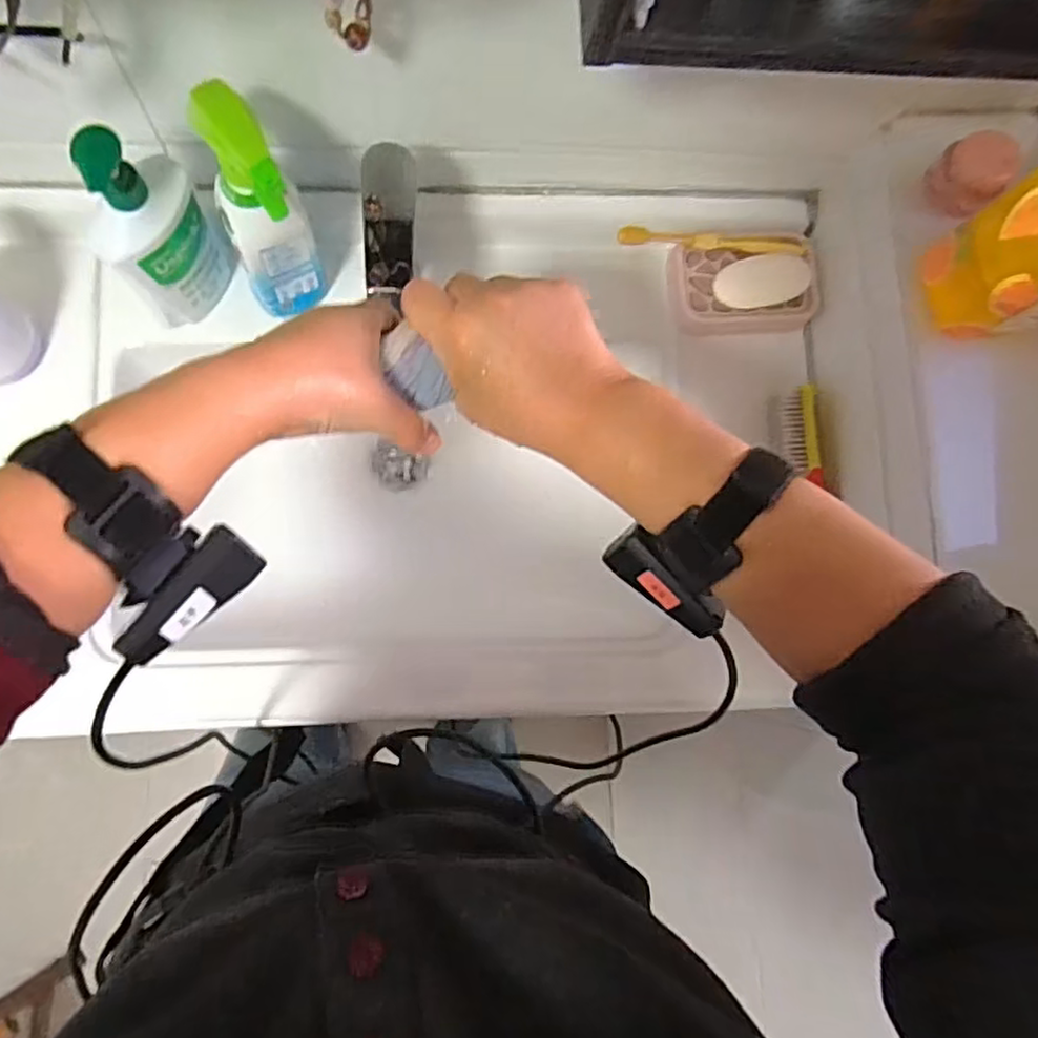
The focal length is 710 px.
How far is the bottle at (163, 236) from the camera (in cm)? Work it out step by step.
Edge pixels: (84, 125), (205, 318)
True size ≈ 18.1 cm
Size in pixels = √((205 - 84)² + (318 - 125)²) = 228 px
Distance = focal length × true size / size in pixels = 710 × 18.1 / 228 = 56.4 cm
